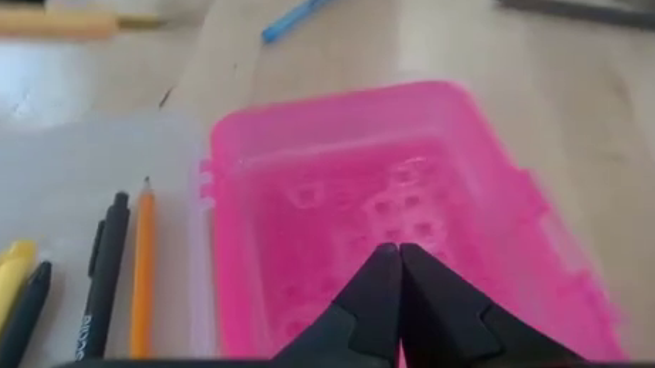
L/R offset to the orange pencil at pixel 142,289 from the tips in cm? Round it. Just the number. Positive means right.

-10

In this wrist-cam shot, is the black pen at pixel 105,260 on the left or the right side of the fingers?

left

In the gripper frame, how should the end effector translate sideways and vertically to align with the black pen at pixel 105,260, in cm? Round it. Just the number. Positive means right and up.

-12, -4

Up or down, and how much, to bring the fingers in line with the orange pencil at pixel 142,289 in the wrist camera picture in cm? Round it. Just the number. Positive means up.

-5

